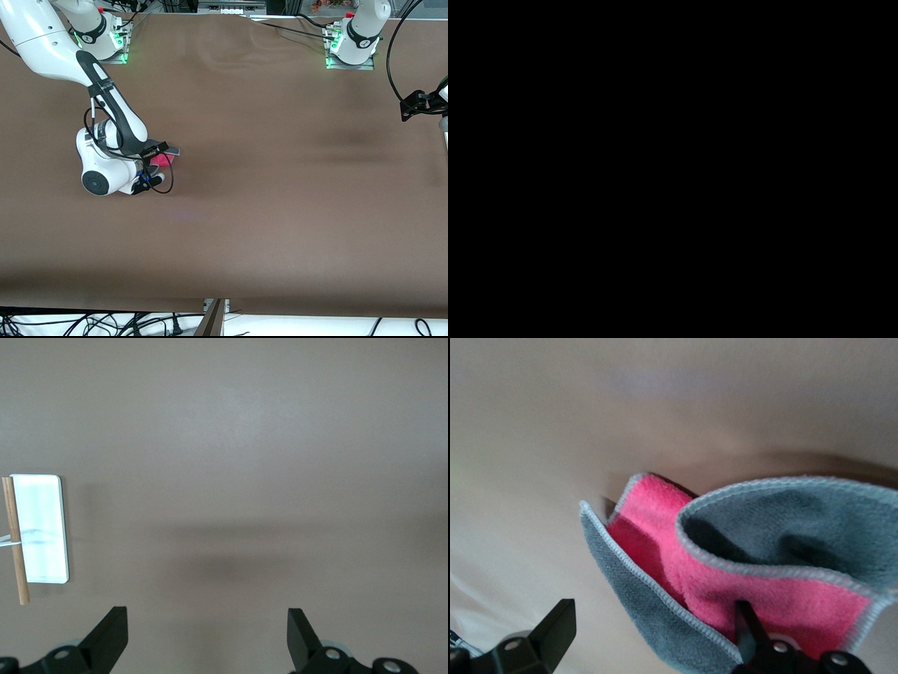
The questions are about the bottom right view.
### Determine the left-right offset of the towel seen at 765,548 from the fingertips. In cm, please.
5.9 cm to the right.

